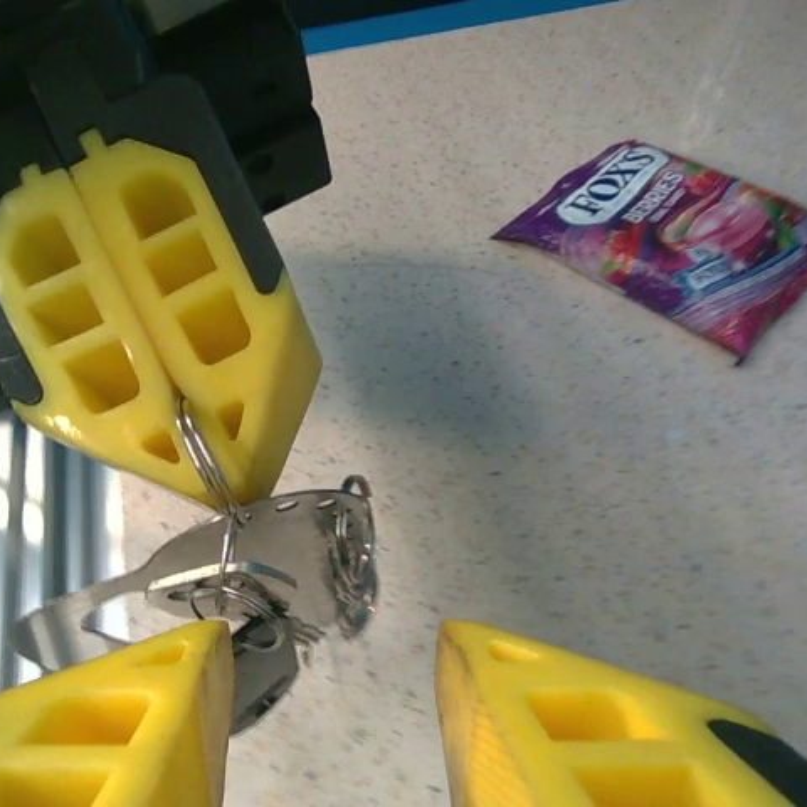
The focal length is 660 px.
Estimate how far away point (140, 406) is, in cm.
10.9
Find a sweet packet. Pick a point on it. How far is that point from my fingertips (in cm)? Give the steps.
Where the fingertips would meet: pixel (335, 654), depth ≈ 9.3 cm
Sweet packet: pixel (701, 244), depth ≈ 37.1 cm
Ahead = object depth - fingertip depth = 37.1 - 9.3 = 27.8 cm
Right of the fingertips ≈ 21.3 cm
Down from the fingertips ≈ -12.9 cm
Straight-line distance = sqrt(ahead^2 + right^2 + down^2) = sqrt(27.8^2 + 21.3^2 + (-12.9)^2) = 37.3 cm
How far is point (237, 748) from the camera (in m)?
0.262
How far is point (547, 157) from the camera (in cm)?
48.0
